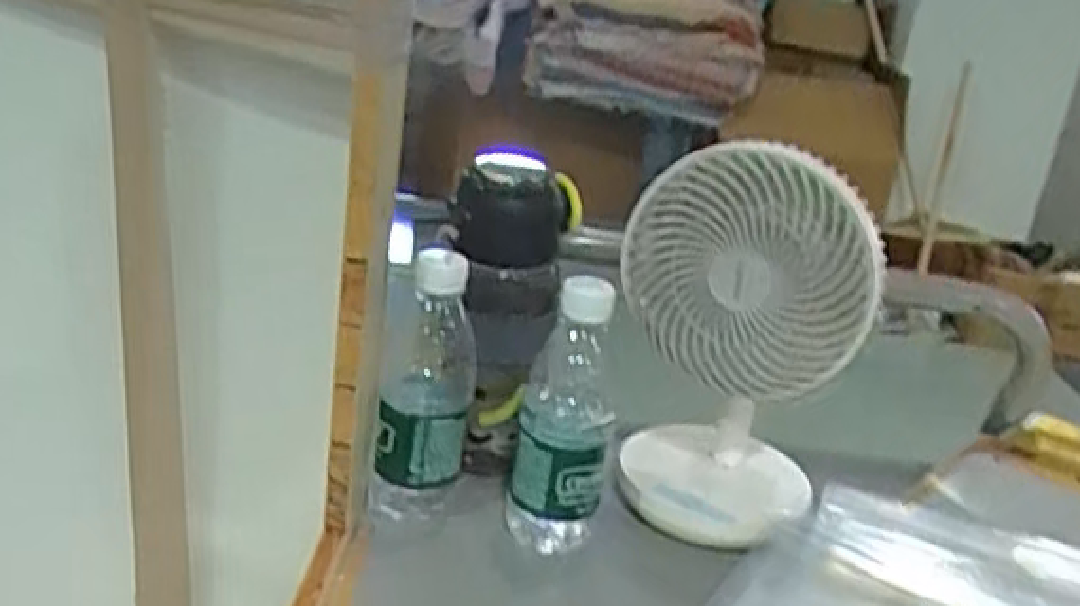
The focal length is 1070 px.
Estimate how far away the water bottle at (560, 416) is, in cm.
67.2
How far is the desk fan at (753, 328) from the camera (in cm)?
68.9
